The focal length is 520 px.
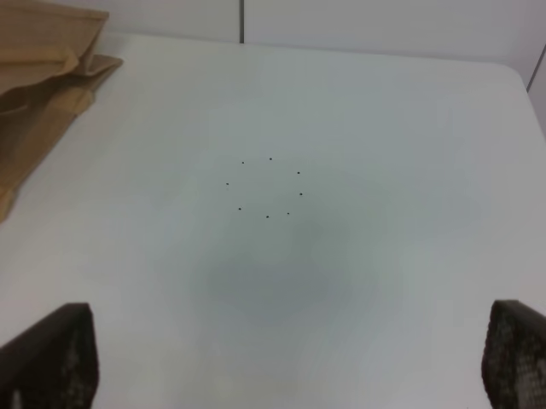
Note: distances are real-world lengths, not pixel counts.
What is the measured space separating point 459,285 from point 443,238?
52 millimetres

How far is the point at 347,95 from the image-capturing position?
0.639 m

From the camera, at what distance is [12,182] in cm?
51.5

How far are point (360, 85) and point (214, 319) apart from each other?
36.8 cm

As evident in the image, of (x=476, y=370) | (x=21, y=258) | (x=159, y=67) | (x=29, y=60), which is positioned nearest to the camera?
(x=476, y=370)

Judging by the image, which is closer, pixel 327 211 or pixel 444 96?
pixel 327 211

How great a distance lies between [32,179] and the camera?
0.526 meters

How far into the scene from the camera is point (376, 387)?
39.3 centimetres

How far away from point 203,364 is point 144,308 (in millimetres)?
72

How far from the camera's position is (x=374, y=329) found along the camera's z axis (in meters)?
0.426

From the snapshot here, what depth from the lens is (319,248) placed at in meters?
0.480

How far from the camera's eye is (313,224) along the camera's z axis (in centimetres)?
49.9

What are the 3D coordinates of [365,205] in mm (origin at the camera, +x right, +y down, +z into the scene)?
(90, 0, 517)

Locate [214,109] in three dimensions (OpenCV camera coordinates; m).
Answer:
(-0.071, -0.113, 0.612)

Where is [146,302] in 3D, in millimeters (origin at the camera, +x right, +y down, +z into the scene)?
(-107, 81, 435)

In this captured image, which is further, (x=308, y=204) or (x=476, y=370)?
(x=308, y=204)

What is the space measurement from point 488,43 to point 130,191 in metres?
0.499

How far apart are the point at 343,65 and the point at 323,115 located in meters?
0.111

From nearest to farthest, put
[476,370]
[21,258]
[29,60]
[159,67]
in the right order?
1. [476,370]
2. [21,258]
3. [29,60]
4. [159,67]

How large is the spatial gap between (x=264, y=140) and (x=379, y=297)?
226 mm

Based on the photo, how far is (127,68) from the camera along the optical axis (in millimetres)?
661

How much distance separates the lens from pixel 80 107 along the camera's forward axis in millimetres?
601

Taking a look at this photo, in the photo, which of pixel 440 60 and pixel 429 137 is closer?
pixel 429 137
